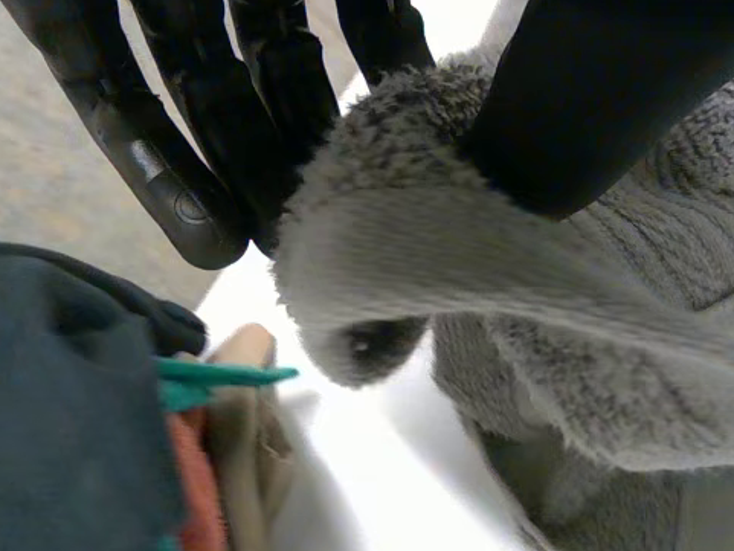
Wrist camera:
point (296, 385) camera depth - 0.371 m.
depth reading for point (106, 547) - 0.153 m.
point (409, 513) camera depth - 0.263 m.
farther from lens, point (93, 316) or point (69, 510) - Point (93, 316).
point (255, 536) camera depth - 0.302 m.
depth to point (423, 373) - 0.307 m.
